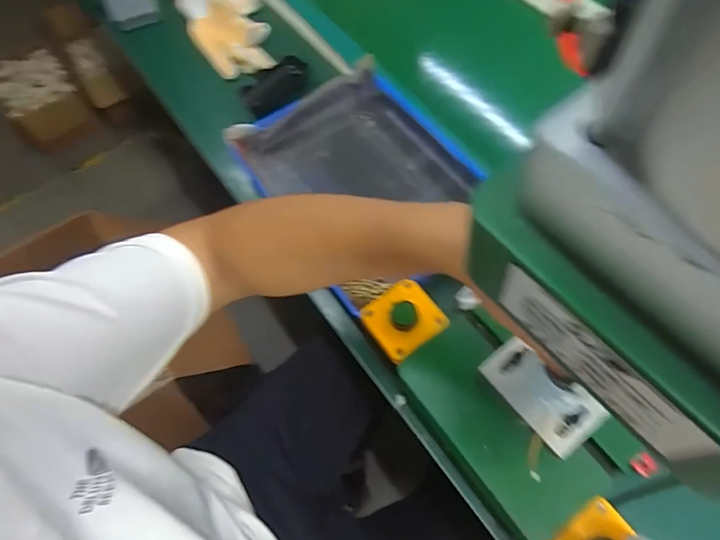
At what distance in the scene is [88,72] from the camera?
162.5 centimetres

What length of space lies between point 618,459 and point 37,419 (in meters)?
0.423

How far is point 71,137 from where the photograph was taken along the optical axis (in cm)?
179.3

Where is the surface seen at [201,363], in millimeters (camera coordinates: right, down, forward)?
(-325, 196, 946)

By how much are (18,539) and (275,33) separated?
2.414 ft

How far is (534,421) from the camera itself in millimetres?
368

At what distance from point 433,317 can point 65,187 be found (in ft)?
6.393

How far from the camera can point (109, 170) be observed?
1.805 m

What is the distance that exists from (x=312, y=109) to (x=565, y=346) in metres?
0.581

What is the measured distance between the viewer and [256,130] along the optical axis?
0.624 meters

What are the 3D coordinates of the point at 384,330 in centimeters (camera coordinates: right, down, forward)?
(2.6, 6.1, 44.3)

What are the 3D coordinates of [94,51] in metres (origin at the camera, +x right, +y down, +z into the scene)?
(-0.935, -0.773, 1.710)

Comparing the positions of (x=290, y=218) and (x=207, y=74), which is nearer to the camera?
(x=290, y=218)

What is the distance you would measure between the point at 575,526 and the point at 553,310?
30.8 cm

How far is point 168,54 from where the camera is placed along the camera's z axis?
0.799m

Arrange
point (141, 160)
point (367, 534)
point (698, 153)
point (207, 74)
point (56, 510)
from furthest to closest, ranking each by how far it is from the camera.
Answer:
point (141, 160) > point (207, 74) > point (367, 534) > point (56, 510) > point (698, 153)

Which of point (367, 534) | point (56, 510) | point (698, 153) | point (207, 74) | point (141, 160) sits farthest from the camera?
point (141, 160)

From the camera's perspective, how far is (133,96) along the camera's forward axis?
1.565 m

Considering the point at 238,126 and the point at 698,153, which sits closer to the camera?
the point at 698,153

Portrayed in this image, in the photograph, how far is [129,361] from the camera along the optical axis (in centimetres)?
34.4

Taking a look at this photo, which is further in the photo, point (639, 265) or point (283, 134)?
point (283, 134)

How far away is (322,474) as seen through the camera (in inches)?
24.47

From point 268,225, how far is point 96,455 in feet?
0.640
